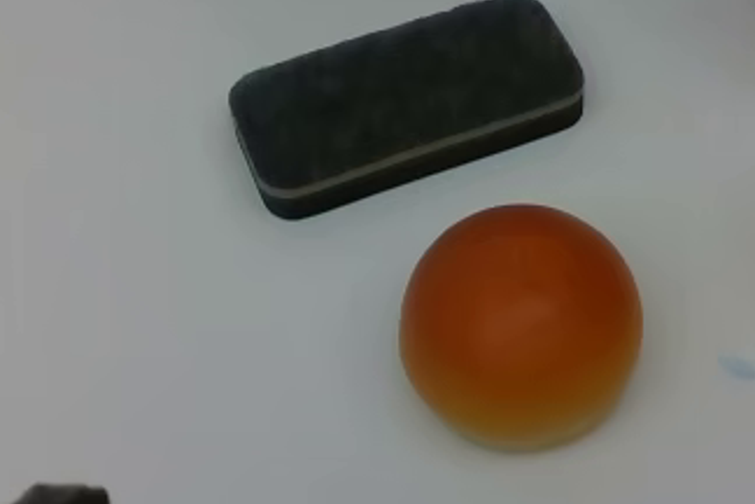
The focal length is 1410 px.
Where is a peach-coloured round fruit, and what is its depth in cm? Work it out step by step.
Position in the image: (520, 323)
Opposite edges: (399, 326), (641, 326)
Size in the image = 641 − 399 = 242 px
Actual size ≈ 6.1 cm
Depth = focal length × actual size ÷ size in the image = 1410 × 6.1 ÷ 242 = 35.5 cm
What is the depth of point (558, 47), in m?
0.434
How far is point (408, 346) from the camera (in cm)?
35.4
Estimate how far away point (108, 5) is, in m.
0.468
